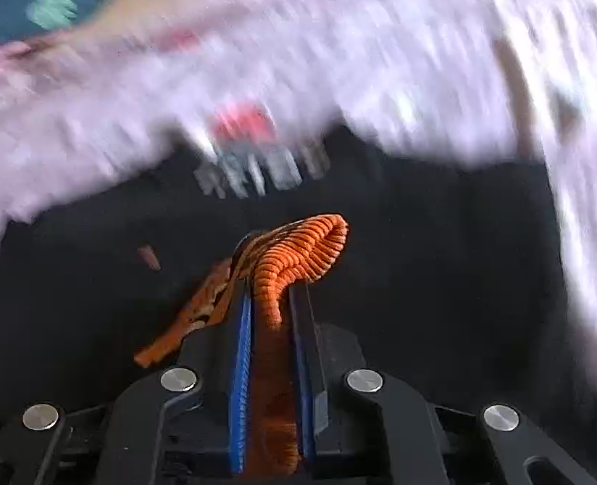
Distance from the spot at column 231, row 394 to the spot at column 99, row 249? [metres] 0.244
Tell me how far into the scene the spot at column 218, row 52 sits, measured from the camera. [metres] 0.493
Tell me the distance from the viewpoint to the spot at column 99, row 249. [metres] 0.286
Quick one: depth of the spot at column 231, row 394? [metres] 0.077
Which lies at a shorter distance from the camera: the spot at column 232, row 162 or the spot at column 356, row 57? spot at column 232, row 162
